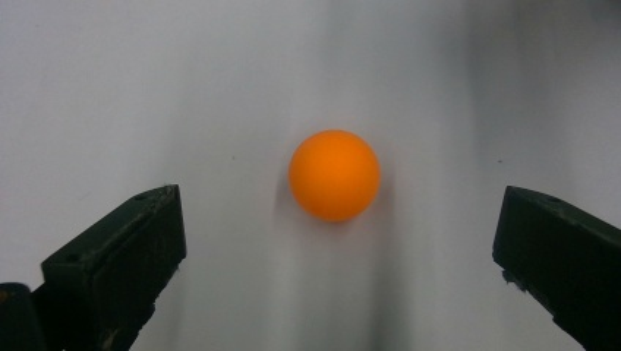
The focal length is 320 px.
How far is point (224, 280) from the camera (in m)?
0.157
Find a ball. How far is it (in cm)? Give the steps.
Location: (334, 176)
Opposite edges: (289, 176), (380, 176)
Span in pixels = 380 - 289 = 91 px
Physical span ≈ 3.9 cm
Distance from the camera = focal length × physical span / span in pixels = 320 × 3.9 / 91 = 13.7 cm
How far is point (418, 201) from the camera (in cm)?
15.7
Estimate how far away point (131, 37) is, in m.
0.211
